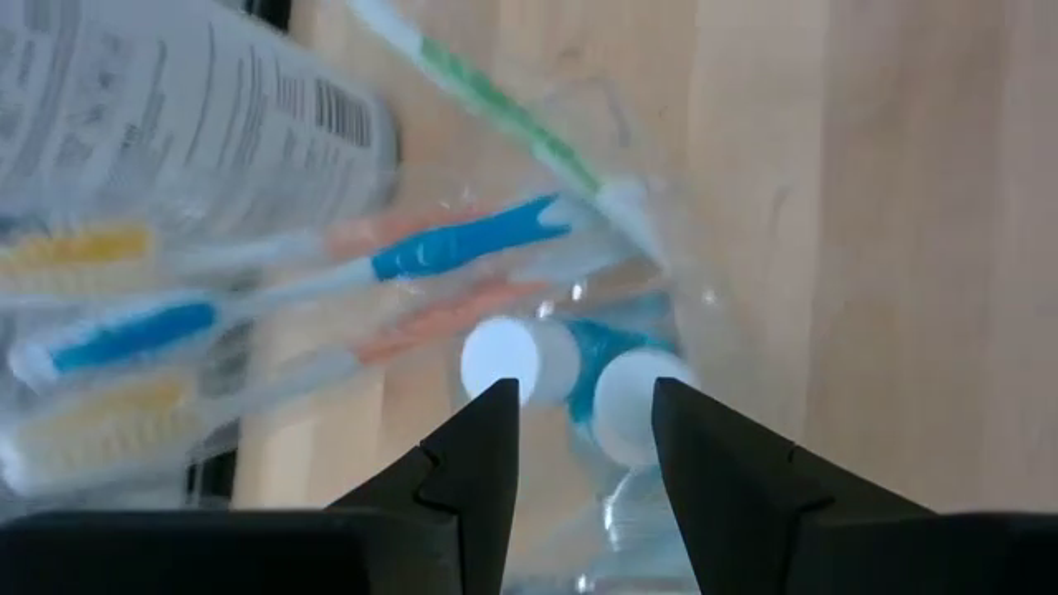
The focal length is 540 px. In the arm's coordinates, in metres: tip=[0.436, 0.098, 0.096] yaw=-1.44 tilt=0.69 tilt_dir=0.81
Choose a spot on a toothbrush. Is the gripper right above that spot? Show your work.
Toothbrush: at (159, 324)
Going straight down, the gripper lands at: (613, 395)
Gap right in the picture ≈ -0.064 m
Gap up in the picture ≈ 0.013 m
Picture right, in the arm's axes = (cos(yaw), sin(yaw)) = (cos(-1.44), sin(-1.44)) = (0.130, -0.991)
Picture up, in the arm's axes = (-sin(yaw), cos(yaw)) = (0.991, 0.130)
Move = gap right × picture right + gap up × picture up = -0.064 × (0.130, -0.991) + 0.013 × (0.991, 0.130) = (0.005, 0.065) m
Goal = tip + move = (0.436, 0.098) + (0.005, 0.065) = (0.441, 0.163) m
Distance to move = √(0.005² + 0.065²) = 0.065 m
Lined up (within 0.02 m)? 0.065 ≥ 0.02, so no
